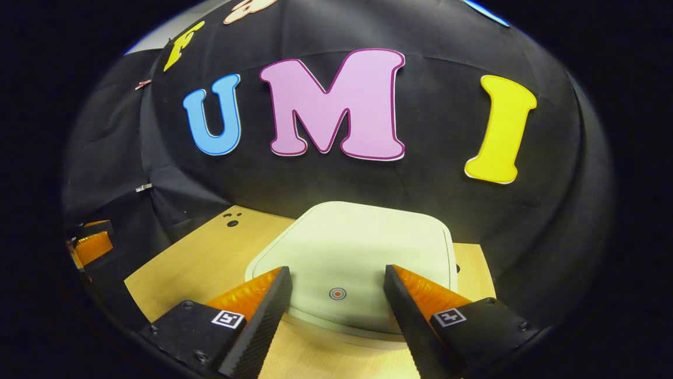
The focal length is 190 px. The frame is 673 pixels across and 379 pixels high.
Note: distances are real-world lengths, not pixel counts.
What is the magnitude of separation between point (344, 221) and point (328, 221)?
2.2 cm

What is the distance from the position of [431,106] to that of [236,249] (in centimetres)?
71.8

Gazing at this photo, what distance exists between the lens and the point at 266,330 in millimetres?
67

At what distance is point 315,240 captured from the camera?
0.205 metres

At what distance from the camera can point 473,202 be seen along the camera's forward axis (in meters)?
0.392

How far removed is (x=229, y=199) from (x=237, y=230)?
0.224 meters

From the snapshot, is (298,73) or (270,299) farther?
(298,73)

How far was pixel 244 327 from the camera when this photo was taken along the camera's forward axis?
56 mm

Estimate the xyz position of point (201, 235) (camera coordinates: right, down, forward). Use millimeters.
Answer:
(-562, 207, 604)

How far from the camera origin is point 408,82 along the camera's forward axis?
295 millimetres

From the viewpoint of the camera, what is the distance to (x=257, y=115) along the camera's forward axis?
1.469 feet

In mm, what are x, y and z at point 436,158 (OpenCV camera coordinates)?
(221, -79, 368)

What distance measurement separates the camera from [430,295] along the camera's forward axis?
0.089 metres

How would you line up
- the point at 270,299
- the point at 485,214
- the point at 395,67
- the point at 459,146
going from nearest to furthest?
the point at 270,299, the point at 395,67, the point at 459,146, the point at 485,214

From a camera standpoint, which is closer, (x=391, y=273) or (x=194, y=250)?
(x=391, y=273)

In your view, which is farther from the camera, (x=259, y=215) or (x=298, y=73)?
(x=259, y=215)

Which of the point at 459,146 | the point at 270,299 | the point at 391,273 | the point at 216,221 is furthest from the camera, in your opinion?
the point at 216,221

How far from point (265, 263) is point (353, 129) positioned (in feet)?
1.122

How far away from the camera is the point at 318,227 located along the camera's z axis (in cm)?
23.0

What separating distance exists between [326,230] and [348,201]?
318 mm

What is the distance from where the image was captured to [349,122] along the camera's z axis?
0.383 m

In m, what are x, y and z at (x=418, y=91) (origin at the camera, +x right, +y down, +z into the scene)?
(0.162, -0.224, 0.299)

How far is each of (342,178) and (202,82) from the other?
0.617 m
